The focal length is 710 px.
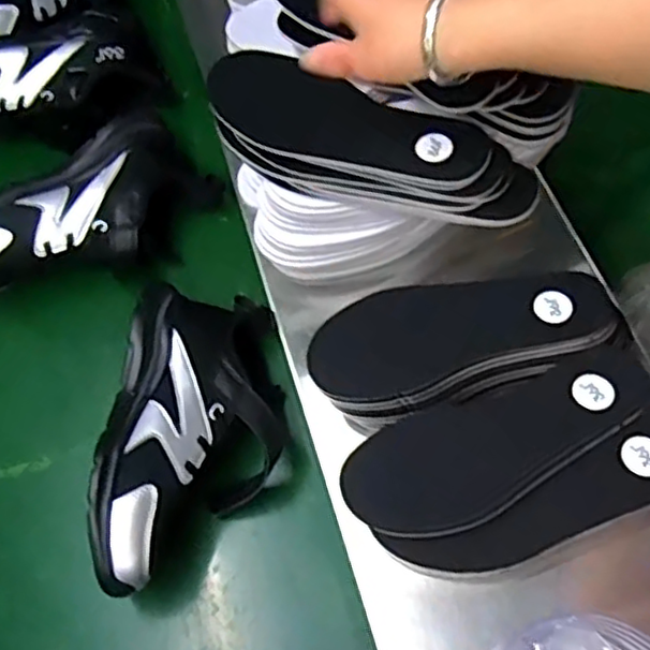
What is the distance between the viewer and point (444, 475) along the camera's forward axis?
0.420 m

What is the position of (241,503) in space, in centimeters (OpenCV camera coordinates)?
(-5.8, 12.4, 49.4)

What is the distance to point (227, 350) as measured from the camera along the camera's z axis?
493 mm

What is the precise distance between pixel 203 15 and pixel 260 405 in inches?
26.38

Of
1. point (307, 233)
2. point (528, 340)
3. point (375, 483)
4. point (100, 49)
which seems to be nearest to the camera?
point (375, 483)

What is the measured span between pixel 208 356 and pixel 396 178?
6.80 inches

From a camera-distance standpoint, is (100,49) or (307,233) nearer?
(307,233)

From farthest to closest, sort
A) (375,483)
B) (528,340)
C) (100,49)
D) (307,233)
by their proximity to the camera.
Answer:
(100,49)
(307,233)
(528,340)
(375,483)

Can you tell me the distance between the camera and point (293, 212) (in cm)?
50.5

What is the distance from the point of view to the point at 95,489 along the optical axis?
0.427 metres

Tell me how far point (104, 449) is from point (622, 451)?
313mm

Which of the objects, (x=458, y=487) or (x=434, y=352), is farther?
(x=434, y=352)

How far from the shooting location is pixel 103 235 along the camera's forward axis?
1.835ft

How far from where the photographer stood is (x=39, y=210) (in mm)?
546

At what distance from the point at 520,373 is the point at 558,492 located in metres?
0.076

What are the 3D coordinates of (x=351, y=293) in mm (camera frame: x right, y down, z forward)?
(21, -25, 560)

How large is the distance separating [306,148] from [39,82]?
0.312m

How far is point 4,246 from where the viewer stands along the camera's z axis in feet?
1.770

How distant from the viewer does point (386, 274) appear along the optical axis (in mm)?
558

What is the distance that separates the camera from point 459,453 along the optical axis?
1.396 ft

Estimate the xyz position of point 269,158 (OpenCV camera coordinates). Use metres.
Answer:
(-0.038, -0.114, 0.486)

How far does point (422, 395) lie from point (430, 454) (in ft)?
0.139

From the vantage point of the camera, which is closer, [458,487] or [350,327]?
[458,487]
